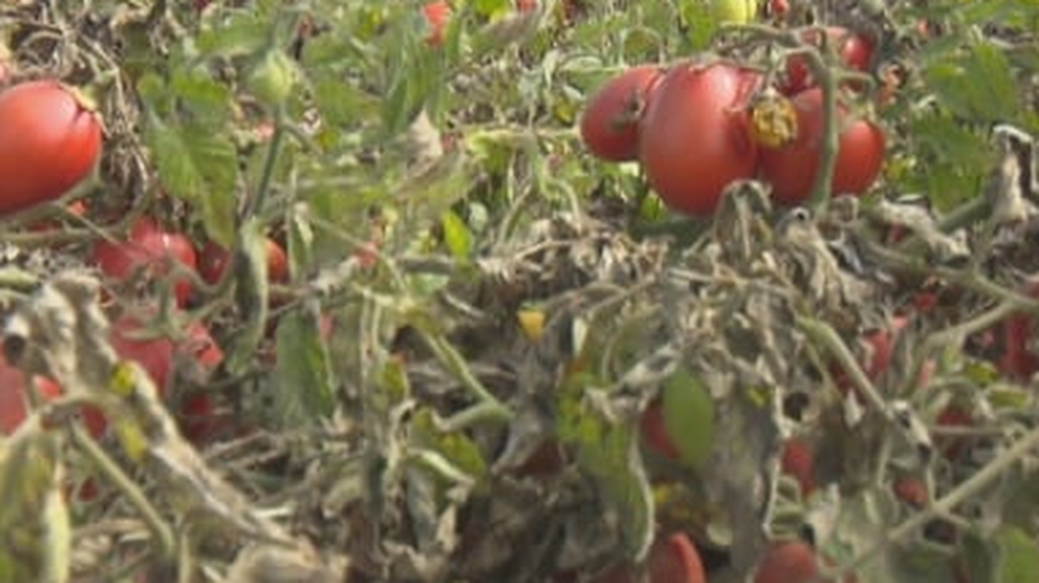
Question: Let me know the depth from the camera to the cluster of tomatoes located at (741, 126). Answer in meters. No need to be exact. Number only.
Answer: 1.3

